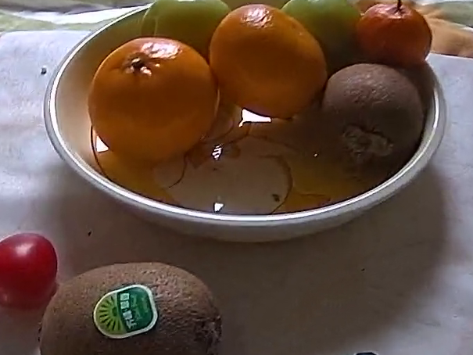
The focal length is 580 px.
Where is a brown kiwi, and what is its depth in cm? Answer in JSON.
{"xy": [373, 106], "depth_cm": 24.4}
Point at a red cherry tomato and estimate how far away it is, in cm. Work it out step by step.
Position in the image: (19, 270)
Edges: (6, 309), (38, 233)
Size in pixels = √((38 - 6)² + (309 - 233)²) = 82 px
Actual size ≈ 3.5 cm
Depth = focal length × actual size / size in pixels = 580 × 3.5 / 82 = 24.8 cm
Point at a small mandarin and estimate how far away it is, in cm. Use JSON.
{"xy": [394, 33], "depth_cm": 26.1}
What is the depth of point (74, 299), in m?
0.202
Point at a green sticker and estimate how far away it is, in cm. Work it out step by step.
Position in the image: (130, 318)
Edges: (92, 320), (156, 304)
Size in pixels = √((156 - 92)² + (320 - 304)²) = 66 px
Actual size ≈ 2.2 cm
Depth = focal length × actual size / size in pixels = 580 × 2.2 / 66 = 19.3 cm
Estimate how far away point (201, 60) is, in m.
0.264
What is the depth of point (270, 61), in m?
0.259
